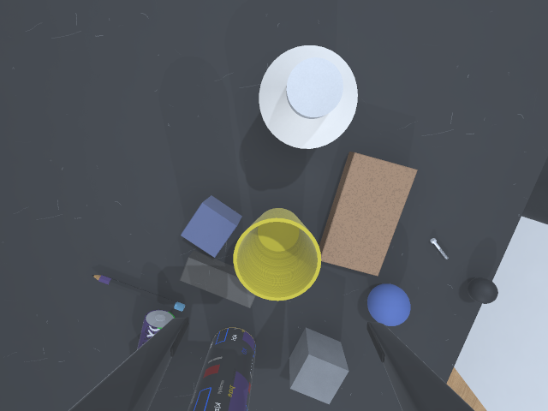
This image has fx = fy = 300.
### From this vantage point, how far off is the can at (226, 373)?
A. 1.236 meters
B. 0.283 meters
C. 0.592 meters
B. 0.283 meters

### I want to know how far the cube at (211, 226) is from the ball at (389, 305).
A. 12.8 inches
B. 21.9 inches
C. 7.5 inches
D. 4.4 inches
C. 7.5 inches

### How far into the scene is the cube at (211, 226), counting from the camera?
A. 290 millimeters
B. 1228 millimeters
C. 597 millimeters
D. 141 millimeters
A. 290 millimeters

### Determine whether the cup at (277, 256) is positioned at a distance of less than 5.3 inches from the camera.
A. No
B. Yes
A. No

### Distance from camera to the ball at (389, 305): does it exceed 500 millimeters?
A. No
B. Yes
A. No

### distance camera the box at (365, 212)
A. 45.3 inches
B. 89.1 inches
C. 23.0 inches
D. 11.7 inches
D. 11.7 inches

